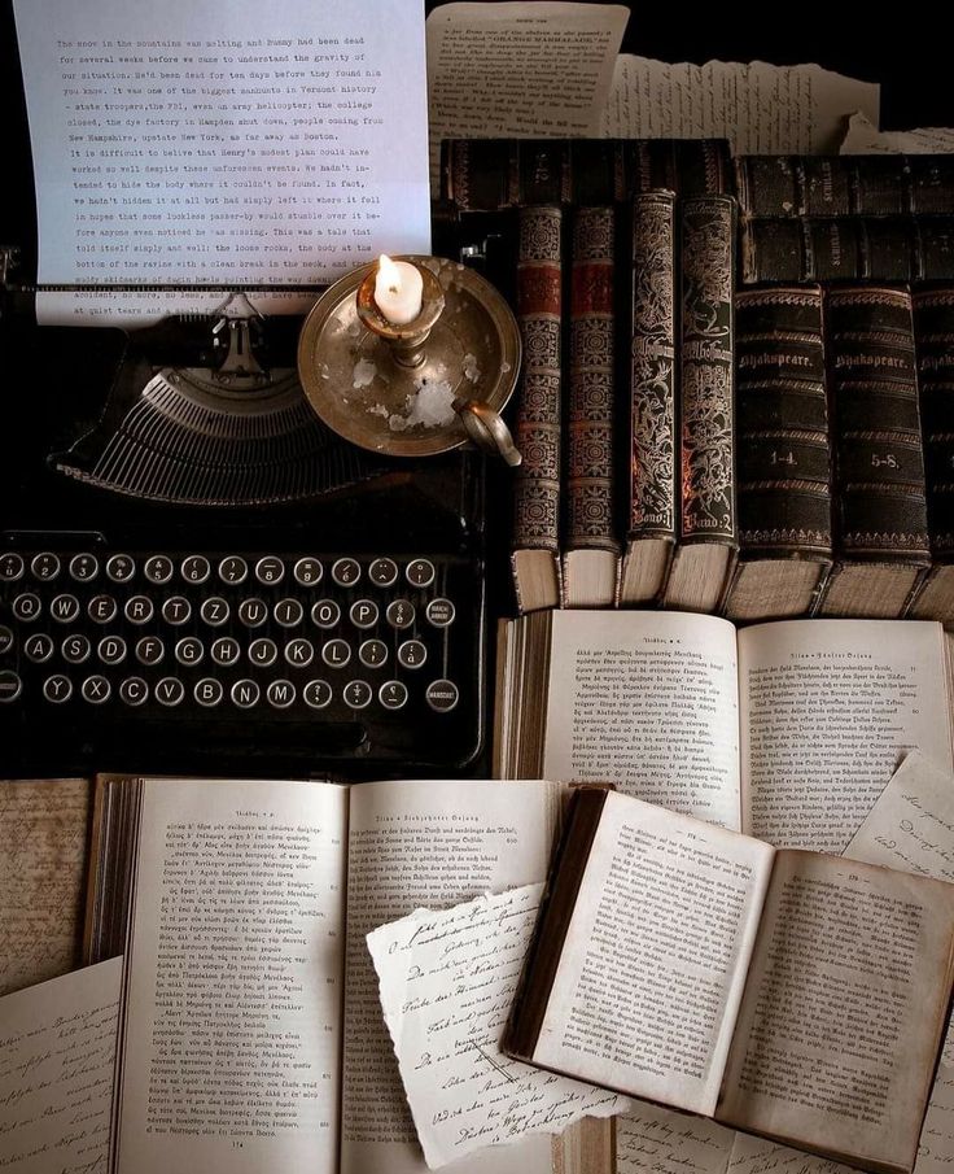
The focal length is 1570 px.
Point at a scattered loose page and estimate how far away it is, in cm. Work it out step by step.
Location: (469, 1025)
Opposite edges: (436, 913), (503, 1139)
Apparent size = sqrt((503 - 436)^2 + (1139 - 913)^2) = 236 px
Physical size ≈ 11.0 cm
Distance = focal length * physical size / apparent size = 1570 * 11.0 / 236 = 73.2 cm
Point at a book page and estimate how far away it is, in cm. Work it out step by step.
Location: (655, 956)
Opposite edges: (626, 1091), (683, 816)
Apparent size = sqrt((683 - 626)^2 + (1091 - 816)^2) = 281 px
Physical size ≈ 13.1 cm
Distance = focal length * physical size / apparent size = 1570 * 13.1 / 281 = 73.2 cm
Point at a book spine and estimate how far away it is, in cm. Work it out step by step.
Location: (537, 380)
Opposite edges: (517, 590), (541, 209)
Apparent size = sqrt((541 - 517)^2 + (590 - 209)^2) = 382 px
Physical size ≈ 18.7 cm
Distance = focal length * physical size / apparent size = 1570 * 18.7 / 382 = 76.9 cm
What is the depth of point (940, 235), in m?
0.775
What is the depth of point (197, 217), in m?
0.764
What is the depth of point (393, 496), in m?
0.768
